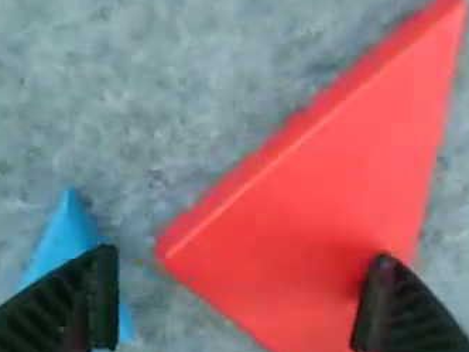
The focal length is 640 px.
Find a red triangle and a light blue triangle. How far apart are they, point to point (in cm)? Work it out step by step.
Red triangle: pixel (276, 248), depth ~ 12.2 cm
Light blue triangle: pixel (72, 233), depth ~ 12.0 cm
Gap in the image plane ~ 3.9 cm
Depth gap = 12.2 - 12.0 = 0.2 cm
Straight-line distance = sqrt(gap in the image plane**2 + depth gap**2) = sqrt(3.9**2 + 0.2**2) = 3.9 cm
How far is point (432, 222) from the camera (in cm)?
12.6
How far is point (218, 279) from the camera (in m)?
0.124
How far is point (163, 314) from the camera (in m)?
0.137
